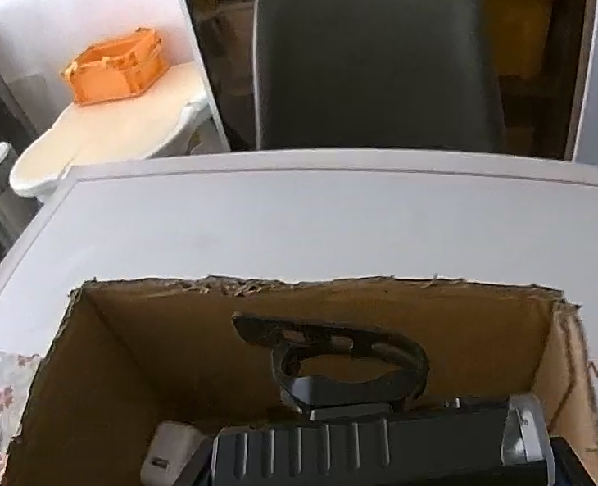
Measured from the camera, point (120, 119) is 1.332 m away.
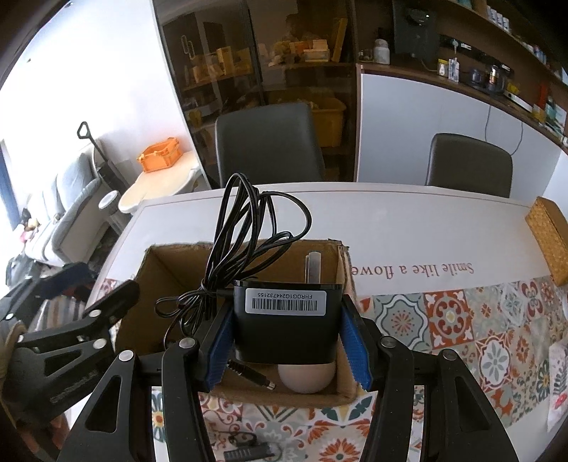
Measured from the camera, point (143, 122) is 1.181 m away.
